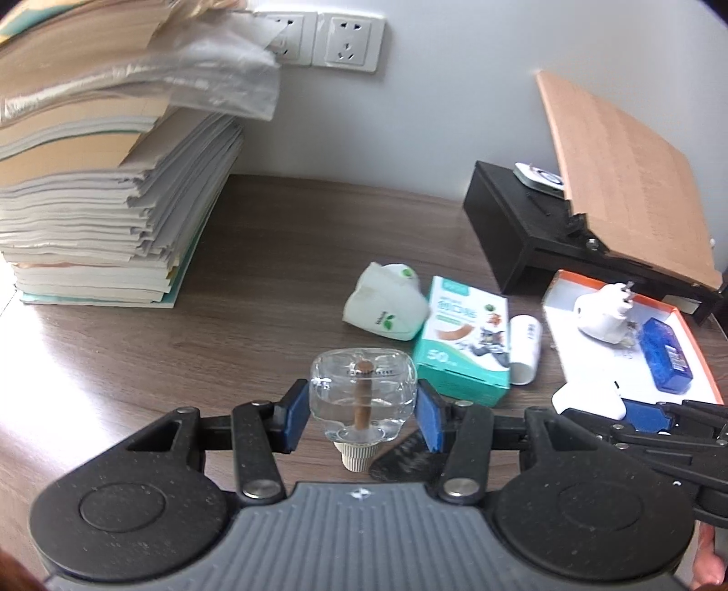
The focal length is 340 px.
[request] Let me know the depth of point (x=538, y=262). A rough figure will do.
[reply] 30 cm
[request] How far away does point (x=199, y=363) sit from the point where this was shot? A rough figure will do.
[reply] 23 cm
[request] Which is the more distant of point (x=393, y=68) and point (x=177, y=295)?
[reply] point (x=393, y=68)
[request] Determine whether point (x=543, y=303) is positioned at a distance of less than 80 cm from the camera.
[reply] yes
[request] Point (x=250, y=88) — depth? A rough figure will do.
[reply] 14 cm
